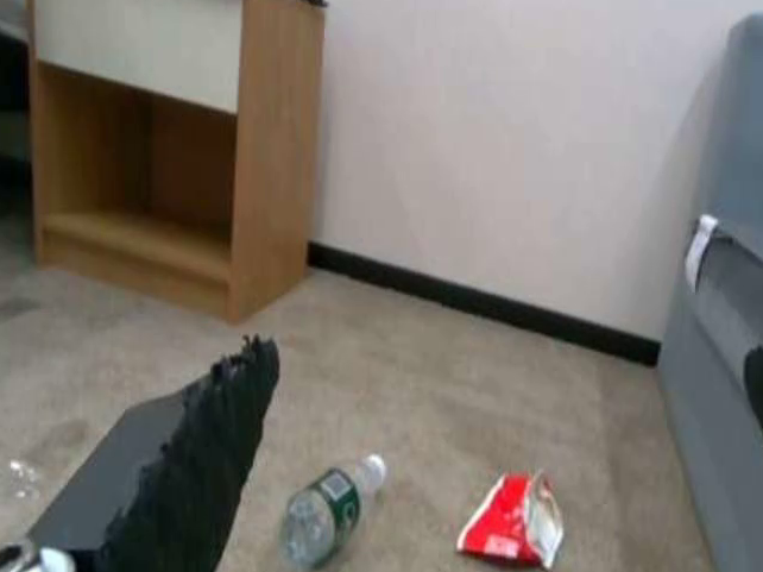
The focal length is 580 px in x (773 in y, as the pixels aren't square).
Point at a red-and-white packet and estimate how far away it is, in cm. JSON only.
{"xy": [515, 520], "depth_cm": 70.3}
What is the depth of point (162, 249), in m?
1.046
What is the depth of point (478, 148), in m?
1.294
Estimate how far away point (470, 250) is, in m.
1.341
